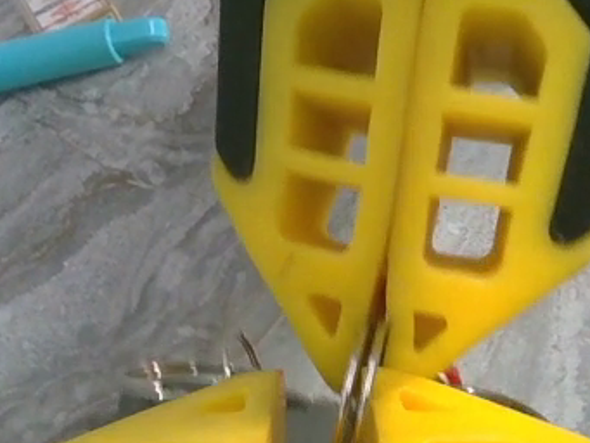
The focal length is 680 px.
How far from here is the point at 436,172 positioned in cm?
8.3

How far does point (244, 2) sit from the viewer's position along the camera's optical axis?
8.3 cm

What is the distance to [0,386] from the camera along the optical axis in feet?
1.085

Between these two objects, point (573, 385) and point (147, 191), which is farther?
point (147, 191)

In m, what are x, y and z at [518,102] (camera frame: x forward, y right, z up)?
(0.078, 0.026, 0.014)

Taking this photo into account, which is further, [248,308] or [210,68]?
[210,68]

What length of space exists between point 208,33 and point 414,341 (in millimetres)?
410

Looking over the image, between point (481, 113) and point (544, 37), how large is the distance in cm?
1.1

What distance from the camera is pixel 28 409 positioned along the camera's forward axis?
31.9 centimetres

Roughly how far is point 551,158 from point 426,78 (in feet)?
0.057

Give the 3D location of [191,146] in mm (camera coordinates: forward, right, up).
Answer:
(399, -61, 45)

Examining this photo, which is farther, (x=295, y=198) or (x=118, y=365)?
(x=118, y=365)

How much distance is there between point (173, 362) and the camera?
307 mm

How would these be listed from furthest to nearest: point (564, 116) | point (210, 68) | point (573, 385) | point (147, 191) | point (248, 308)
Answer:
point (210, 68) > point (147, 191) > point (248, 308) > point (573, 385) > point (564, 116)

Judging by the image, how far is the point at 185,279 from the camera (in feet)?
1.117

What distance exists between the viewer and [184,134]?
1.338ft

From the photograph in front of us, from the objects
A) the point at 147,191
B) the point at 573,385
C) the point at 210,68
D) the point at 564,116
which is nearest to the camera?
the point at 564,116

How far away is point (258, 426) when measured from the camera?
0.077 m

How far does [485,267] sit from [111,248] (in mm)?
304

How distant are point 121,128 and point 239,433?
37.6 centimetres

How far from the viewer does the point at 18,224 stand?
15.67 inches

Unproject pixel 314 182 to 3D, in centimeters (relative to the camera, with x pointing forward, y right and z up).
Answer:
(9.6, 0.3, 0.6)
